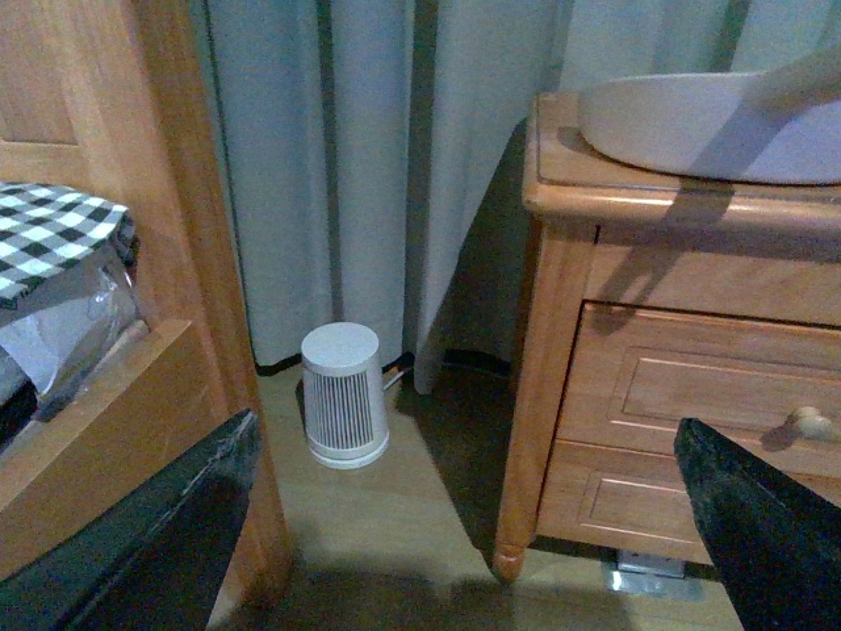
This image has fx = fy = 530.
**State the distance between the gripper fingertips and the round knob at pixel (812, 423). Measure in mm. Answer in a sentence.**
Distance is 438 mm.

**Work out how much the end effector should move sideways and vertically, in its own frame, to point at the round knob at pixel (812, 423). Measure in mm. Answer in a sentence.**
The sideways and vertical offset from the gripper's axis to the round knob at pixel (812, 423) is 304 mm right and 207 mm down.

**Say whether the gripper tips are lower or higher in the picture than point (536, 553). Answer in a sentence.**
The gripper tips are higher in the picture.

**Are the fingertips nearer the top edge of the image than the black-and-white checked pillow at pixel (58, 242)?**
No.

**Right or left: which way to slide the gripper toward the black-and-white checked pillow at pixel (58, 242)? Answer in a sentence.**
It's left for the black-and-white checked pillow at pixel (58, 242).

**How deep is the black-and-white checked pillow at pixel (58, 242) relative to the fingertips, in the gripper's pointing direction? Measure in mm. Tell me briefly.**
193 mm or so.

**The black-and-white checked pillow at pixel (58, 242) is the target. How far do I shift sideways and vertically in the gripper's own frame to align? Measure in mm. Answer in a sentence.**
To center the black-and-white checked pillow at pixel (58, 242) on the tool axis, the gripper moves 208 mm left and 36 mm down.

